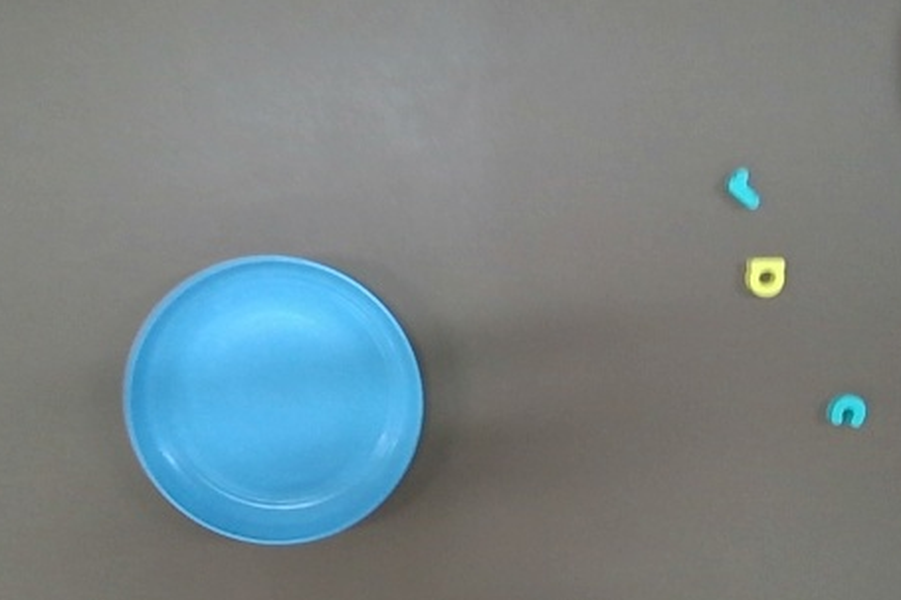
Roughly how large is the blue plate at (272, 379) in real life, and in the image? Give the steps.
True size ≈ 19.9 cm
Edges: (125, 400), (422, 400)
Size in pixels = 422 - 125 = 297 px
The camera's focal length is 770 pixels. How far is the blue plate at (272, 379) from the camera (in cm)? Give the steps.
Distance = focal length × true size / size in pixels = 770 × 19.9 / 297 = 51.6 cm
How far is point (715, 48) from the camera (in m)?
0.50
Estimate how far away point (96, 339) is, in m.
0.53
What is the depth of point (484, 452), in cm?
54.6
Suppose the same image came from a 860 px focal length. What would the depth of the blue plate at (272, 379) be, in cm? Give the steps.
Distance = focal length × true size / size in pixels = 860 × 19.9 / 297 = 57.6 cm
